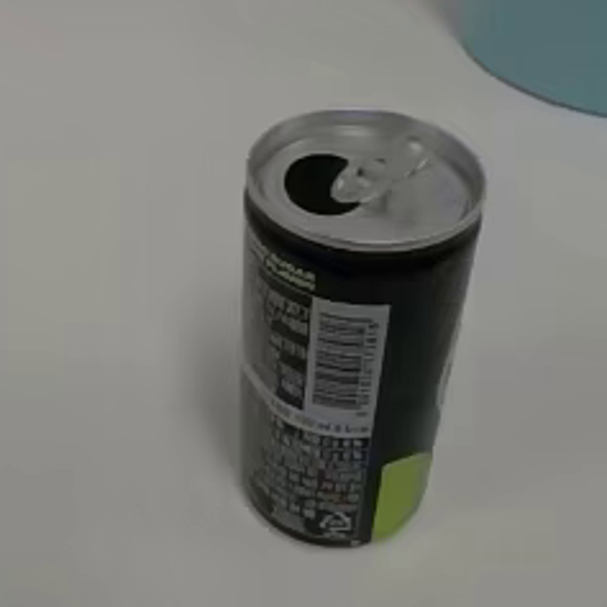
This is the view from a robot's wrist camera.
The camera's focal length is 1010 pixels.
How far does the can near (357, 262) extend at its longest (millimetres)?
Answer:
112
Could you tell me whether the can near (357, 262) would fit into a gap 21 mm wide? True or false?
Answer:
False.
